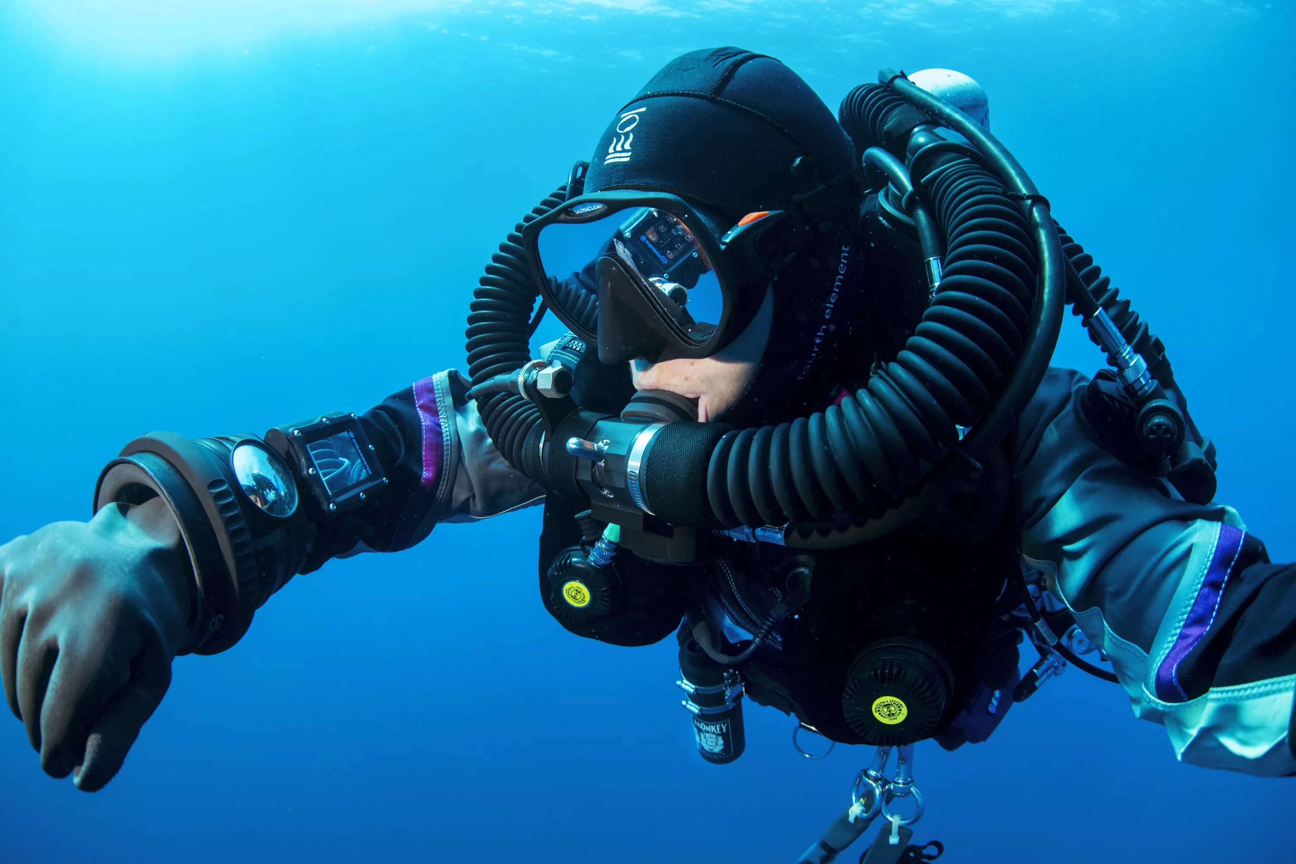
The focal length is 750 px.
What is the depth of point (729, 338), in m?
0.471
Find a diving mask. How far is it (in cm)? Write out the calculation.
Pixel: (655, 271)
Endpoints: (530, 266), (776, 274)
Apparent size = √((776 − 530)² + (274 − 266)²) = 246 px
Actual size ≈ 16.0 cm
Distance = focal length × actual size ÷ apparent size = 750 × 16.0 ÷ 246 = 48.8 cm
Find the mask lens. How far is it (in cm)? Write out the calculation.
Pixel: (640, 258)
Endpoints: (537, 248), (719, 287)
Apparent size = √((719 − 537)² + (287 − 248)²) = 186 px
Actual size ≈ 12.3 cm
Distance = focal length × actual size ÷ apparent size = 750 × 12.3 ÷ 186 = 49.6 cm
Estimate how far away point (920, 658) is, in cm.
51.2
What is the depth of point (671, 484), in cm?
41.4
